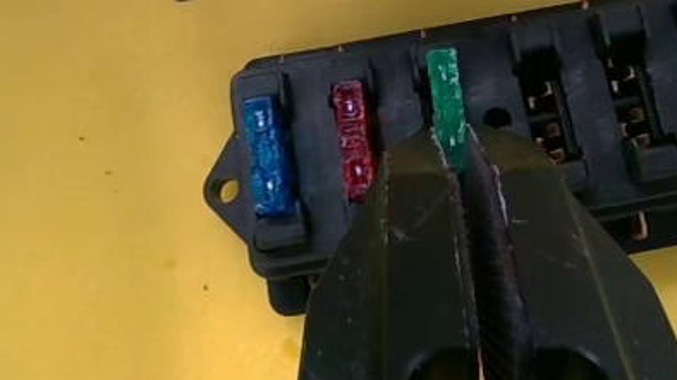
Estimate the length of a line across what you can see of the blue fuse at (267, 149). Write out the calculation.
Physical size ~ 2.2 cm
Edges: (260, 96), (277, 217)
Size in pixels = sqrt((277 - 260)**2 + (217 - 96)**2) = 122 px
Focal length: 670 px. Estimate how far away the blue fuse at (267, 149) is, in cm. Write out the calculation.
Distance = focal length * physical size / size in pixels = 670 * 2.2 / 122 = 12.1 cm
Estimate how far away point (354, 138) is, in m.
0.122
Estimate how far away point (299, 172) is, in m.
0.123
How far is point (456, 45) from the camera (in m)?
0.129
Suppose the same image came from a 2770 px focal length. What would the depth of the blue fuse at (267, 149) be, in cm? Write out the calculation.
Distance = focal length * physical size / size in pixels = 2770 * 2.2 / 122 = 50.0 cm
